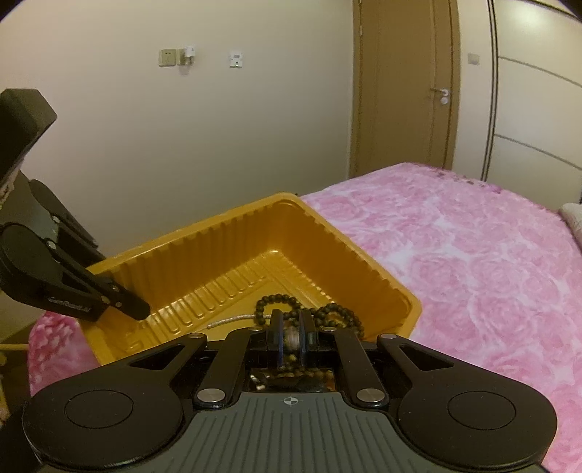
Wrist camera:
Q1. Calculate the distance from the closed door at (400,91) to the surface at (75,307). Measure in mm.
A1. About 2353 millimetres.

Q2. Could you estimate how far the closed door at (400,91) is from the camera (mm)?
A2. About 1786 millimetres.

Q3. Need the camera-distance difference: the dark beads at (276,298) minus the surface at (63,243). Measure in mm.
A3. About 135 millimetres.

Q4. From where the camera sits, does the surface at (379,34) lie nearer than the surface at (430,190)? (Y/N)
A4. N.

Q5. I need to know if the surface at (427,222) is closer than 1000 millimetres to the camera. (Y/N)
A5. Y.

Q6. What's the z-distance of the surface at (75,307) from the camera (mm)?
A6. About 121 millimetres.

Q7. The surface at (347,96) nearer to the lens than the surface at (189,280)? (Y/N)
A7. N.

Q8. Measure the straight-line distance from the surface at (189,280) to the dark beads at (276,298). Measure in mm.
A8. About 92 millimetres.

